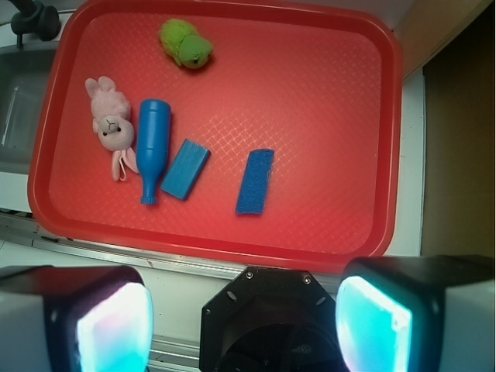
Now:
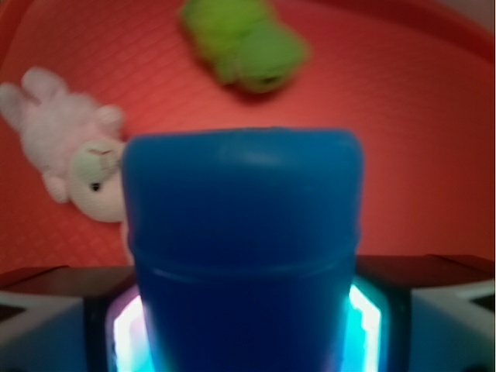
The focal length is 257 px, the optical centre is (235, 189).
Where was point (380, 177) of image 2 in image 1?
[252, 105]
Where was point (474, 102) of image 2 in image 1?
[327, 58]
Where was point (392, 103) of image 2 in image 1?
[263, 64]
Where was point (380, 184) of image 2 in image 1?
[251, 109]
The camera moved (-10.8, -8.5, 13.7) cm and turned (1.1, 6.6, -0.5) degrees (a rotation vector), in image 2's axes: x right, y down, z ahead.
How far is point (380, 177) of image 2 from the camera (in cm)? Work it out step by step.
Match in image 1: (252, 105)
Lens distortion: small
Corrected for the turn = (252, 105) rotated by (-1.1, -6.6, 0.5) degrees = (223, 111)
Shift in x = 223 − 380 = -157 px
Pixels from centre = 223 − 235 = -12 px
Depth = (focal length × move right − pixels from centre × move ahead) / shift = (257 × (-10.8) − (-12) × 13.7) / (-157) = (-2775.6 − (-164.4)) / (-157) = -2611.2 / (-157) = 16.6 cm
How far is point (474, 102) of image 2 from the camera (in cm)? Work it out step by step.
Match in image 1: (327, 58)
Lens distortion: too large to triangulate
Depth ≈ 17.7 cm
